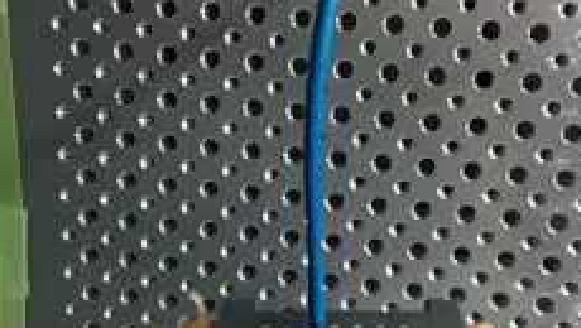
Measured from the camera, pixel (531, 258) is thirty-four centimetres away.
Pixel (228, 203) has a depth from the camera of thirty-six centimetres.
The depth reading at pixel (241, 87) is thirty-five centimetres.
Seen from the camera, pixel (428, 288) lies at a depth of thirty-five centimetres.
